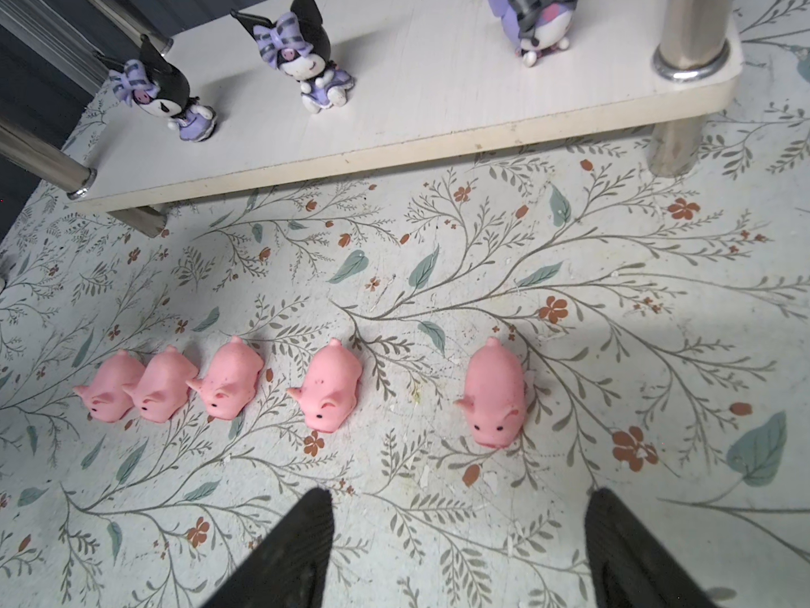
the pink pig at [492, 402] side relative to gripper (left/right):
Right
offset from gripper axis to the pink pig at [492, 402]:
Right 0.017 metres, down 0.039 metres
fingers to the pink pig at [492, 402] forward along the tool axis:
0.078 metres
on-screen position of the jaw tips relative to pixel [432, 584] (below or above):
Above
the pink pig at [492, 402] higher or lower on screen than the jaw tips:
Higher
